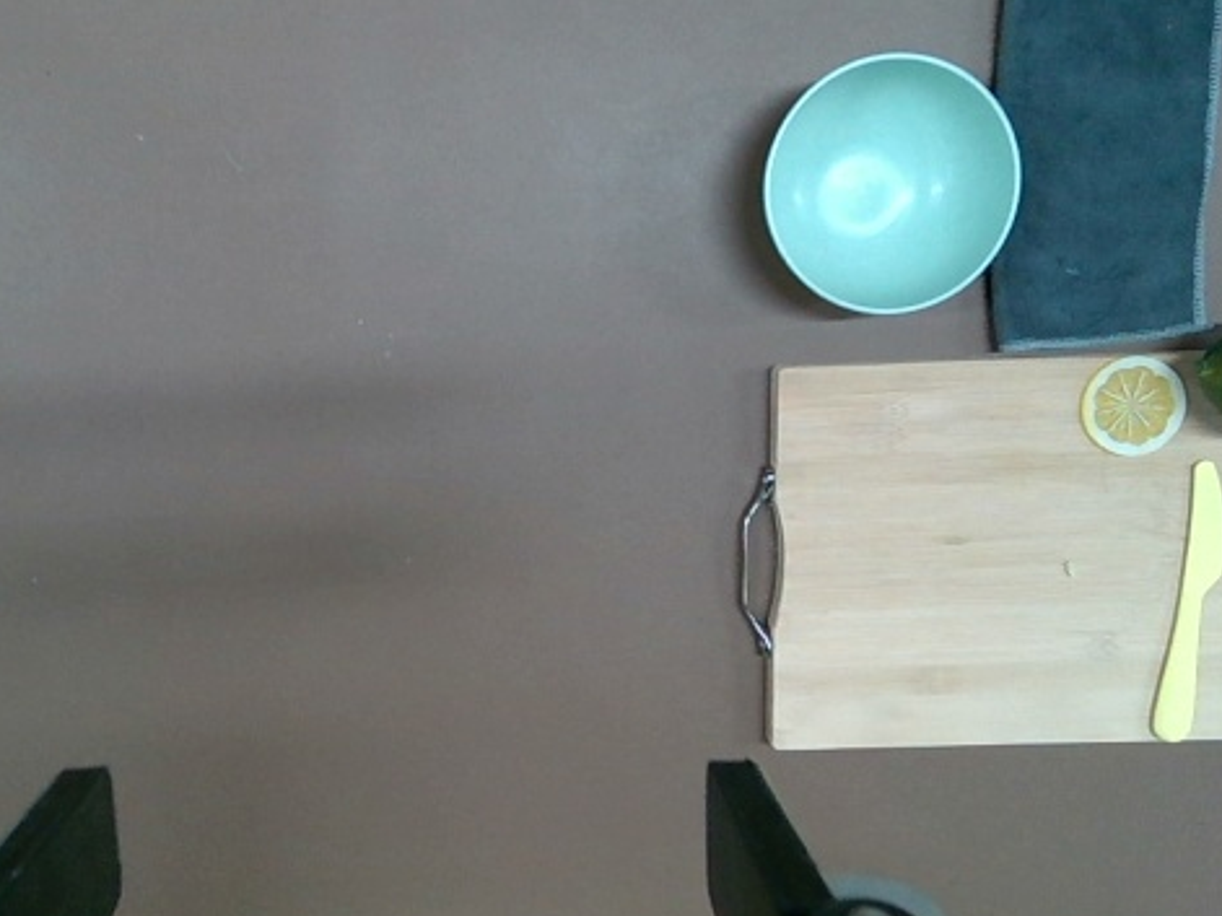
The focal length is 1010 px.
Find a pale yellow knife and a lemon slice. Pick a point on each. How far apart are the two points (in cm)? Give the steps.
Pale yellow knife: at (1205, 551), depth ≈ 58.9 cm
Lemon slice: at (1135, 403), depth ≈ 57.4 cm
Offset across the image ≈ 10.2 cm
Depth offset = 58.9 - 57.4 = 1.5 cm
Total distance = √(offset across the image² + depth offset²) = √(10.2² + 1.5²) = 10.3 cm
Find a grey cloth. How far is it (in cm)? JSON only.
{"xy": [1111, 19], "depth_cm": 55.2}
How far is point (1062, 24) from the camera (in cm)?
55.2
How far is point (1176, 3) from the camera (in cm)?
55.0
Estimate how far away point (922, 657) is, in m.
0.603
